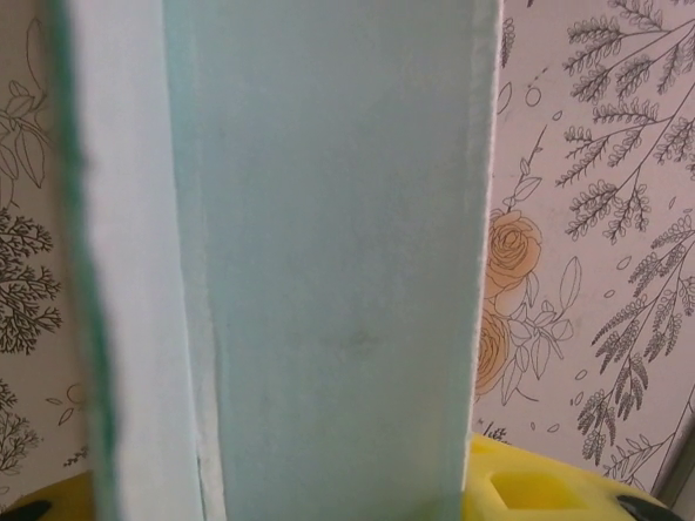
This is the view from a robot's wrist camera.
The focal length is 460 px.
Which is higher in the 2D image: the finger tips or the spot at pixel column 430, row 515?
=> the finger tips
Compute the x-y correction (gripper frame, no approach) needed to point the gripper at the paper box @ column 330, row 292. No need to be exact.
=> left: 0 cm, up: 4 cm
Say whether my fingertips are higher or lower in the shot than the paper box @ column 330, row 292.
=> lower
